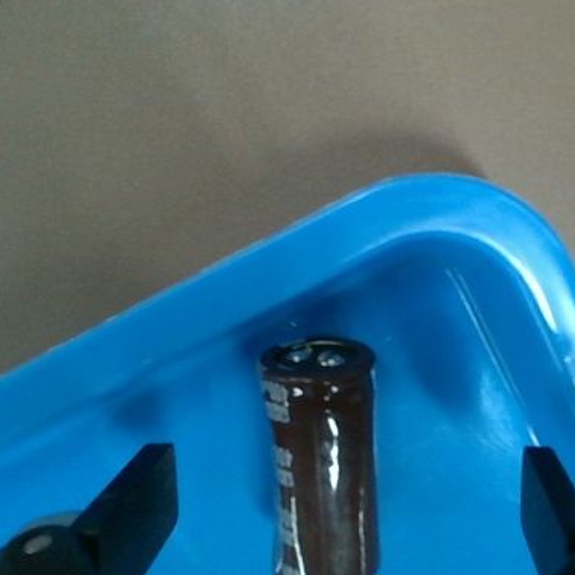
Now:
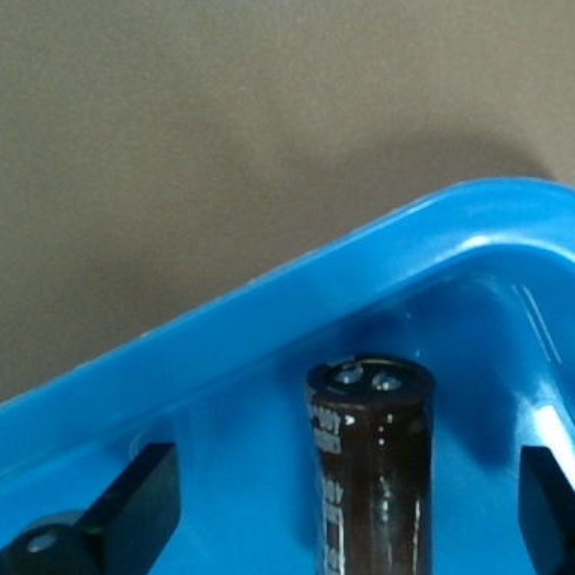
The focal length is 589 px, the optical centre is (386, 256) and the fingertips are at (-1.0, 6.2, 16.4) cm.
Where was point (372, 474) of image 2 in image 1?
[317, 440]
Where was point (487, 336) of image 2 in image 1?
[427, 316]
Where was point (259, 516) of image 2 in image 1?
[222, 485]
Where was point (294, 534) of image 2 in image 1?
[254, 498]
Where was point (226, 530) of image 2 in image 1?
[192, 497]
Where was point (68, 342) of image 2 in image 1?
[39, 329]
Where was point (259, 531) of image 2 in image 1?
[223, 499]
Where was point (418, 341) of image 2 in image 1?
[364, 321]
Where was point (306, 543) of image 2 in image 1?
[265, 506]
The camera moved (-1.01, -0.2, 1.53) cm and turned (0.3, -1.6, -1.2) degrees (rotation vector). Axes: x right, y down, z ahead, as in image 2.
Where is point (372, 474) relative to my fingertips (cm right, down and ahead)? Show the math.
Same point in image 1: (317, 440)
Lens distortion: small
With the camera's turn undone = (317, 440) rotated by (-0.3, 1.6, 1.2) degrees = (330, 442)
Disparity in x = 330 - 372 = -42 px
Pixels from centre = 330 - 386 = -56 px
Depth = (focal length * move right - pixels from centre * move ahead) / disparity = (589 * (-1.01) - (-56) * 1.53) / (-42) = (-594.89 - (-85.68)) / (-42) = -509.21 / (-42) = 12.1 cm
Right of the camera = (x - centre x) * depth / focal length = (372 - 386) * 12.1 / 589 = -0.3 cm
Down from the camera = (y - centre y) * depth / focal length = (474 - 256) * 12.1 / 589 = 4.5 cm
From the fingertips = (right, down, depth) - fingertips = (-0.3, 4.5, 12.1) - (-1.0, 6.2, 16.4) = (0.7, -1.7, -4.3) cm
Between the fingers? no
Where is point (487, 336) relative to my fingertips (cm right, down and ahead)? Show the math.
Same point in image 1: (427, 316)
Lens distortion: small
With the camera's turn undone = (427, 316) rotated by (-0.3, 1.6, 1.2) degrees = (442, 320)
Disparity in x = 442 - 487 = -45 px
Pixels from centre = 442 - 386 = 56 px
Depth = (focal length * move right - pixels from centre * move ahead) / disparity = (589 * (-1.01) - 56 * 1.53) / (-45) = (-594.89 - 85.68) / (-45) = -680.57 / (-45) = 15.1 cm
Right of the camera = (x - centre x) * depth / focal length = (487 - 386) * 15.1 / 589 = 2.6 cm
Down from the camera = (y - centre y) * depth / focal length = (336 - 256) * 15.1 / 589 = 2.1 cm
From the fingertips = (right, down, depth) - fingertips = (2.6, 2.1, 15.1) - (-1.0, 6.2, 16.4) = (3.6, -4.1, -1.3) cm
Between the fingers? no
